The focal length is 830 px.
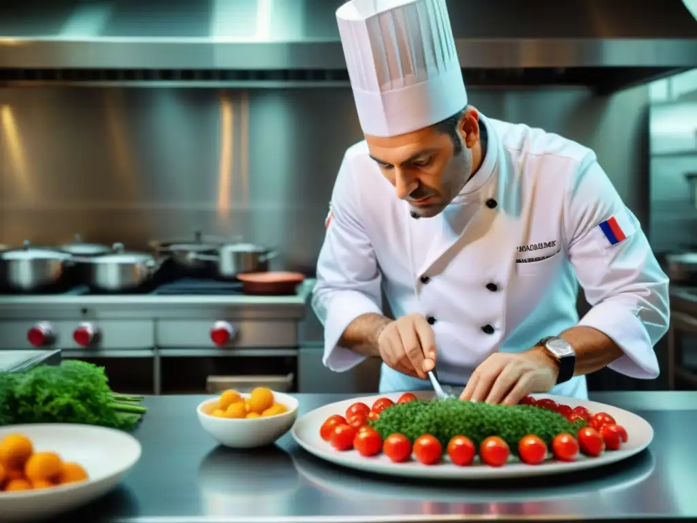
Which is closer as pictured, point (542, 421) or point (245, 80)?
point (542, 421)

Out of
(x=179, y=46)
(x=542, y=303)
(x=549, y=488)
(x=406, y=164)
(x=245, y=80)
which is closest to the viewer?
(x=549, y=488)

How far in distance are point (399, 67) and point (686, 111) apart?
253 cm

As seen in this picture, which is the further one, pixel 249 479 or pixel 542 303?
pixel 542 303

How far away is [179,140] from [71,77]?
54 cm

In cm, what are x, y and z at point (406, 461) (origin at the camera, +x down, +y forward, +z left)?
(33, 135, -10)

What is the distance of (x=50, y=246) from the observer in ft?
12.8

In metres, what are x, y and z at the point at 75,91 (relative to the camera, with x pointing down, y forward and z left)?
(-0.79, 3.86, 1.27)

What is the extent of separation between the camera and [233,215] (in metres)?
3.91

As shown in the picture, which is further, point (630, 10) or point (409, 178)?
point (630, 10)

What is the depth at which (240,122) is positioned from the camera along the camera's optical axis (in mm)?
3883

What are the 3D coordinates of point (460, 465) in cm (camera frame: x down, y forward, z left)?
(33, 132, -18)

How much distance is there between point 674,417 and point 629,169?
7.82ft

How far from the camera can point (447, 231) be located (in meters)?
2.03

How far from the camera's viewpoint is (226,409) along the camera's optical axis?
152 centimetres

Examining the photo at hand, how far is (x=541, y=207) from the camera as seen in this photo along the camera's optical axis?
200 centimetres

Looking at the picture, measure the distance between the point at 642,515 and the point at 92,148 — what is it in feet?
10.8

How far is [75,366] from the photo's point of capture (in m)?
1.53

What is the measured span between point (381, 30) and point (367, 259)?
65 cm

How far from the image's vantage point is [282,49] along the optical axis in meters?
3.17

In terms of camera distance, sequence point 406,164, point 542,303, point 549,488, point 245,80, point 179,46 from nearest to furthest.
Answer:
point 549,488
point 406,164
point 542,303
point 179,46
point 245,80

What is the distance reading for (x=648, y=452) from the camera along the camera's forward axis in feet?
4.79

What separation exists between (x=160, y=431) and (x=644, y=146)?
298 centimetres
